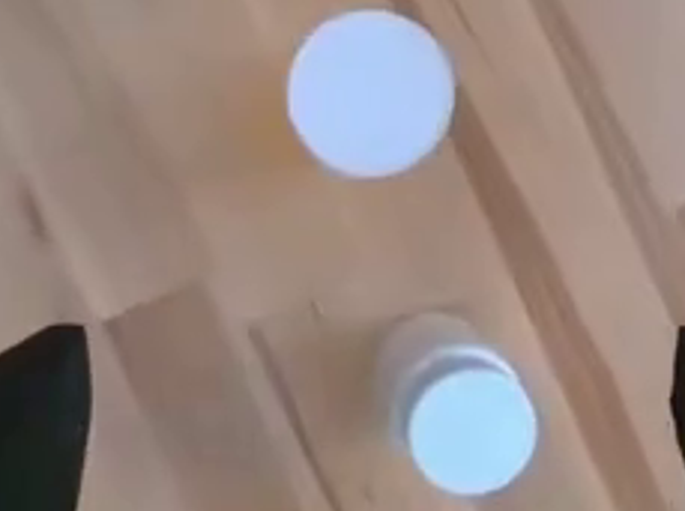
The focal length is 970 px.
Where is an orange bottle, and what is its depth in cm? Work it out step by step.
Location: (369, 94)
Edges: (370, 10), (370, 177)
Apparent size = 177 − 10 = 167 px
True size ≈ 4.5 cm
Depth = focal length × true size ÷ apparent size = 970 × 4.5 ÷ 167 = 26.1 cm
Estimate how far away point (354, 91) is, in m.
0.26
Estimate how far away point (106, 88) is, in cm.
32.4
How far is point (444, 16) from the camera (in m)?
0.33
